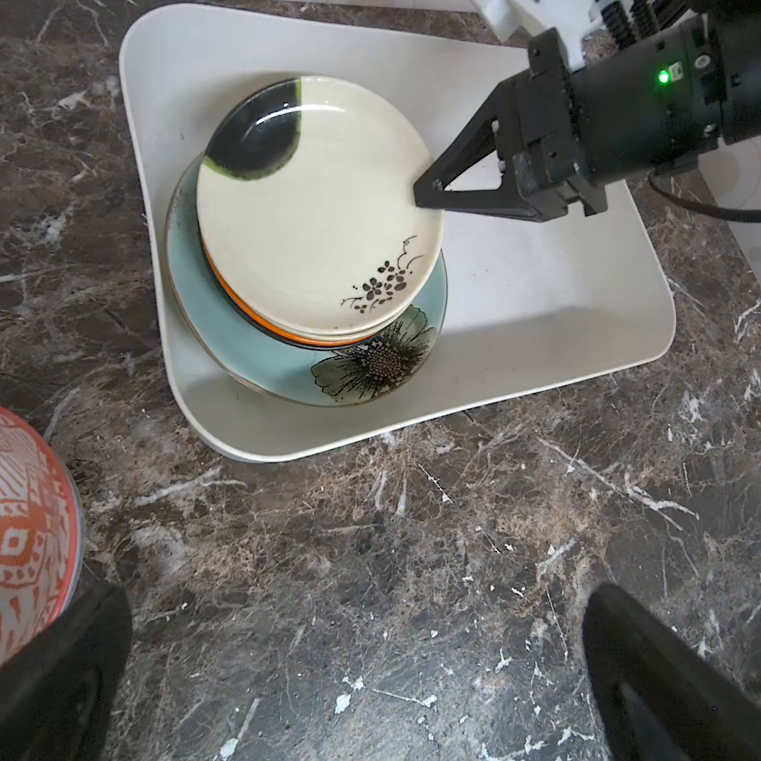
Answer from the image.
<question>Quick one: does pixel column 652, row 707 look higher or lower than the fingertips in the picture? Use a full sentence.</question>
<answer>In the picture, pixel column 652, row 707 appears lower than the fingertips.</answer>
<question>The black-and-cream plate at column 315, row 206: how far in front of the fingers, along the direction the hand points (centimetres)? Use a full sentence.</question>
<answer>In the pointing direction, the distance still to close between the jaws and the black-and-cream plate at column 315, row 206 is 25.4 centimetres.</answer>
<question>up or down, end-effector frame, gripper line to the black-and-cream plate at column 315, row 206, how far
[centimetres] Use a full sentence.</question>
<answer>In the gripper's frame, the black-and-cream plate at column 315, row 206's up/down displacement from the approach line is 2.7 centimetres up.</answer>
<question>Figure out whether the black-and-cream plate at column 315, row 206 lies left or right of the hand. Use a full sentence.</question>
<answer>To center on the black-and-cream plate at column 315, row 206, the arm must translate left.</answer>
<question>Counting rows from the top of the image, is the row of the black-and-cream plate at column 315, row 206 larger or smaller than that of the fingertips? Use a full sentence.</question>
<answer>The row number is smaller for the black-and-cream plate at column 315, row 206.</answer>
